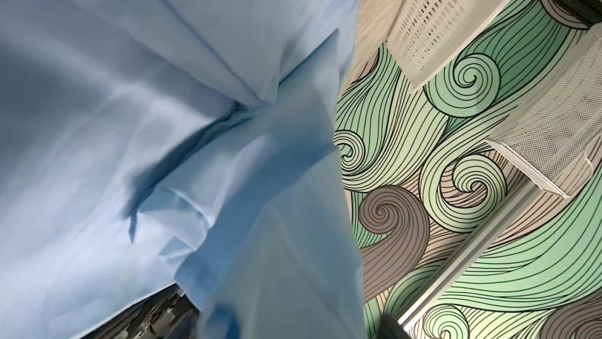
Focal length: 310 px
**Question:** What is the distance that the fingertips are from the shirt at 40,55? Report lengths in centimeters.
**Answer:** 8.9 cm

